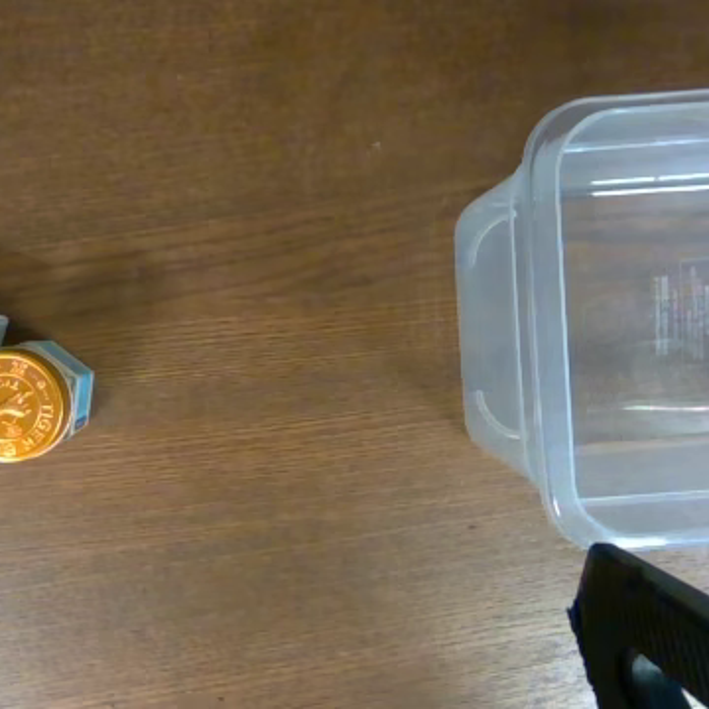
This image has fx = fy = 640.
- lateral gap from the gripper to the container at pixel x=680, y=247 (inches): 7.2 right
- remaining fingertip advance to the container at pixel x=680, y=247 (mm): 208
